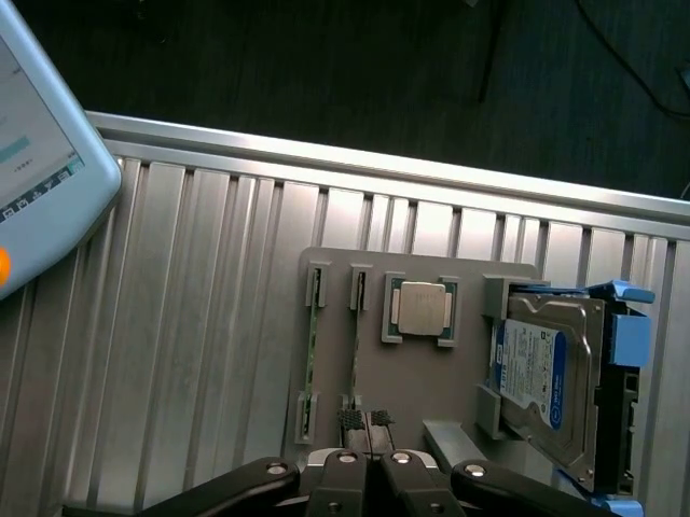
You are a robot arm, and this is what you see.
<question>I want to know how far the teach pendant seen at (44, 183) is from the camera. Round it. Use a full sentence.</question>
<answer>Measured from the camera, the teach pendant seen at (44, 183) is 33cm away.</answer>
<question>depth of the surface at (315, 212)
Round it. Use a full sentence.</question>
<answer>The z-distance from the camera to the surface at (315, 212) is 38cm.</answer>
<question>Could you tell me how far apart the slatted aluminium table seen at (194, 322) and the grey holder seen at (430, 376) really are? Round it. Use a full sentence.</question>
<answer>From the slatted aluminium table seen at (194, 322) to the grey holder seen at (430, 376) it is 21cm.</answer>
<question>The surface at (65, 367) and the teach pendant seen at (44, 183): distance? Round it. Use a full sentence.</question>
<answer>Between the surface at (65, 367) and the teach pendant seen at (44, 183), the distance is 16cm.</answer>
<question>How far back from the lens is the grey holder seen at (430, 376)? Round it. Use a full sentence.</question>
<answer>The camera sees the grey holder seen at (430, 376) at a depth of 36cm.</answer>
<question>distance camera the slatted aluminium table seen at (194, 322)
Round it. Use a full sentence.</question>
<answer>In camera coordinates, the slatted aluminium table seen at (194, 322) has a depth of 37cm.</answer>
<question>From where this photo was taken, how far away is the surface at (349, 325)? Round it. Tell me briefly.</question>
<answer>The surface at (349, 325) appears at a camera distance of 36cm.</answer>
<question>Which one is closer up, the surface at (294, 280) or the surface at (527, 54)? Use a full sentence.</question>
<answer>Of the surface at (294, 280) and the surface at (527, 54), the camera is closer to the surface at (294, 280).</answer>
